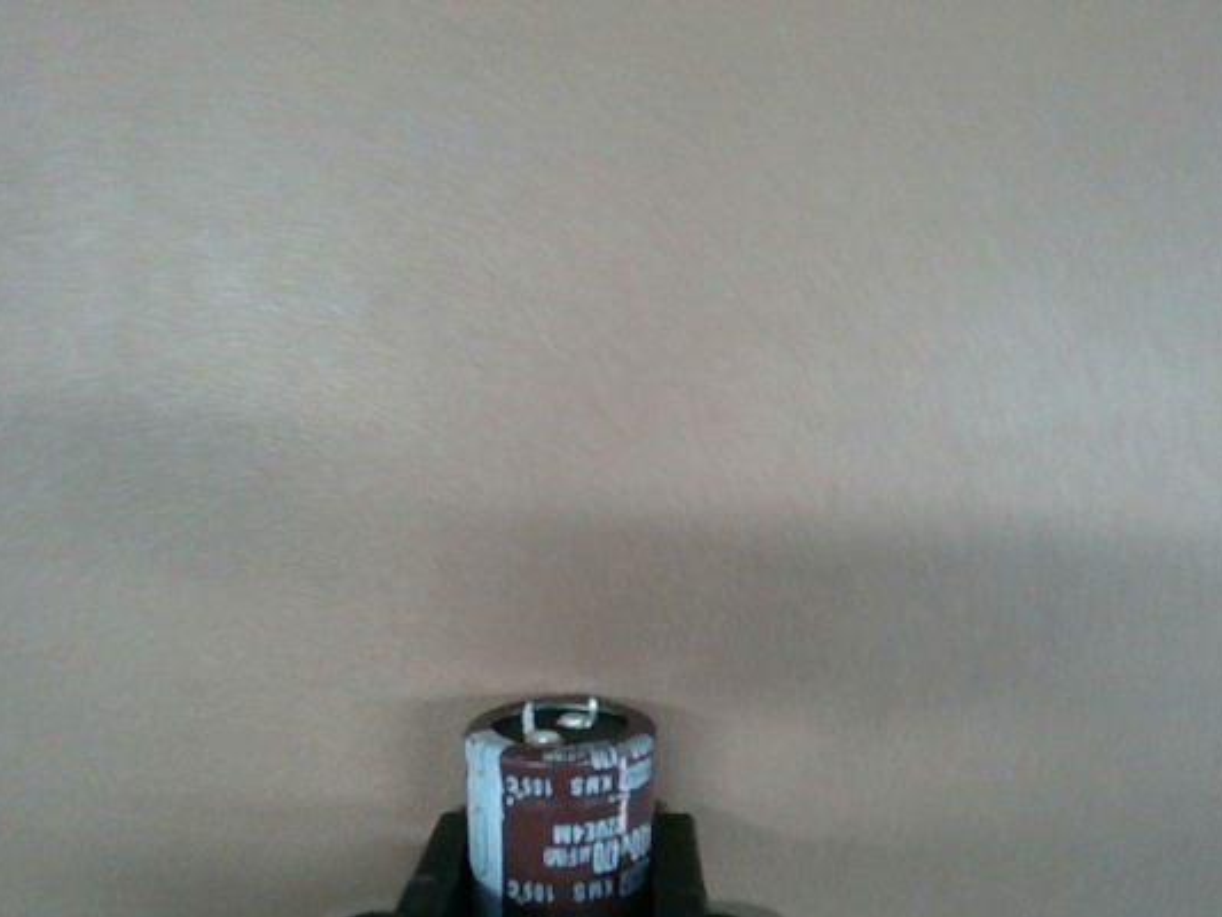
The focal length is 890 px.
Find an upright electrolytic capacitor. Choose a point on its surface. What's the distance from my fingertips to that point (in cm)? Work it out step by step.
Where the fingertips would meet: pixel (563, 896), depth ≈ 16.4 cm
Upright electrolytic capacitor: pixel (562, 863), depth ≈ 12.9 cm
Ahead = object depth - fingertip depth = 12.9 - 16.4 = -3.5 cm
Right of the fingertips ≈ 0.2 cm
Down from the fingertips ≈ -1.8 cm
Straight-line distance = √(ahead² + right² + down²) = √((-3.5)² + 0.2² + (-1.8)²) = 3.9 cm
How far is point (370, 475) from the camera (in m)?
0.152
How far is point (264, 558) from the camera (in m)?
0.153
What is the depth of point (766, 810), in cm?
16.3
